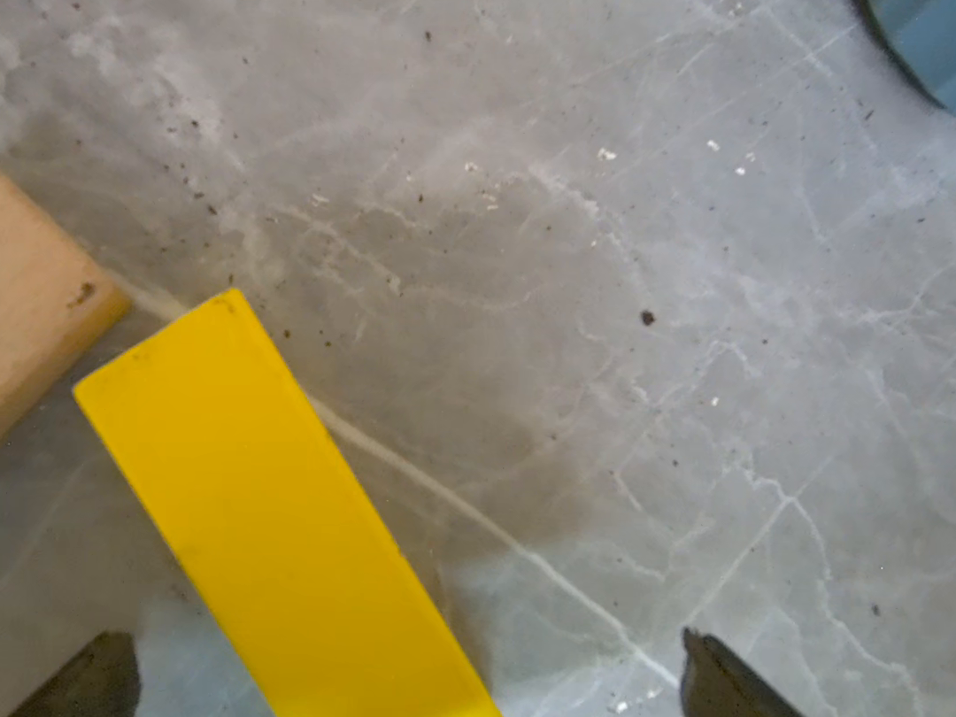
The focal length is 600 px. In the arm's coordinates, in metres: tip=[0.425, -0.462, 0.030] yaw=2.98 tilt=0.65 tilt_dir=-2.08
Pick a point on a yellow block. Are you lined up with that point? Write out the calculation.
Yellow block: pixel (287, 563)
Going straight down, the gripper lands at: (391, 658)
Error right in the image ≈ -0.017 m
Error up in the image ≈ 0.016 m
Image right, in the arm's axes = (cos(yaw), sin(yaw)) = (cos(2.98), sin(2.98)) = (-0.987, 0.161)
Image up, in the arm's axes = (-sin(yaw), cos(yaw)) = (-0.161, -0.987)
Move = error right × image right + error up × image up = -0.017 × (-0.987, 0.161) + 0.016 × (-0.161, -0.987) = (0.014, -0.019) m
New position = tip + move = (0.425, -0.462) + (0.014, -0.019) = (0.439, -0.481) m
Length of the move = √(0.014² + (-0.019)²) = 0.024 m
Lined up (within 0.02 m)? 0.024 ≥ 0.02, so no
